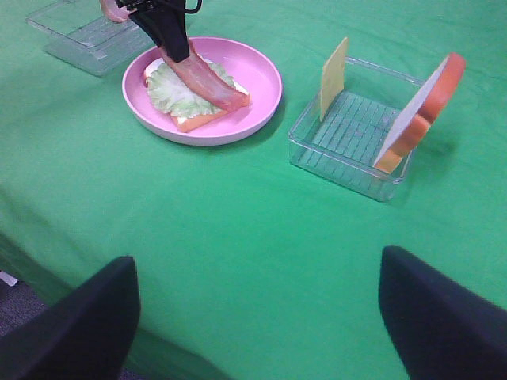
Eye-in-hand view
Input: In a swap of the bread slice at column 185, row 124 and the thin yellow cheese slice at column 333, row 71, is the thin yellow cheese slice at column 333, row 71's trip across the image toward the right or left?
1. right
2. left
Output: 2.
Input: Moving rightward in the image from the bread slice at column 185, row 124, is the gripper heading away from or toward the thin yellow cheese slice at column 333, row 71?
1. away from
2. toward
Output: 2.
